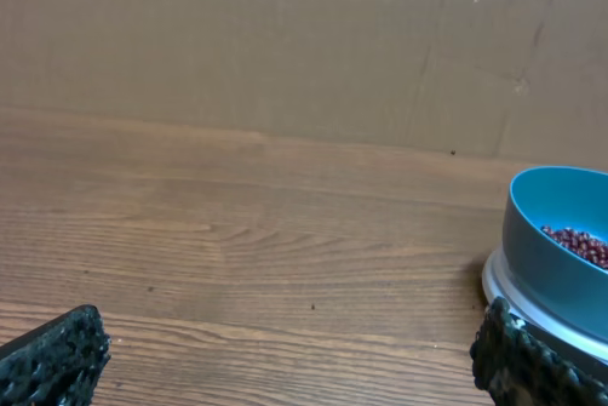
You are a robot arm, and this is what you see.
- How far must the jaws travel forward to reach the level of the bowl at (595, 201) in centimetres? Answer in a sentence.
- Counting only the direction the gripper points, the bowl at (595, 201) is ahead of the jaw tips by 24.4 cm.
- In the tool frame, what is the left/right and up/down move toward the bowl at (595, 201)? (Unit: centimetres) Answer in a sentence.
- To center the bowl at (595, 201) on the tool axis, the gripper moves 27.1 cm right and 9.5 cm down.
